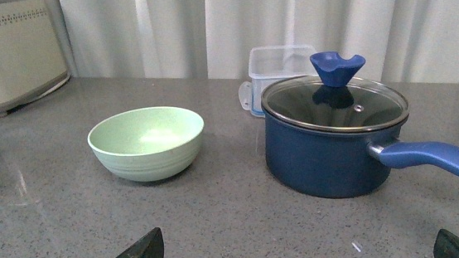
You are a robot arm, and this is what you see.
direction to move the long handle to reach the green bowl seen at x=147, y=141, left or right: left
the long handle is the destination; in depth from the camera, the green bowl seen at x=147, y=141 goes closer
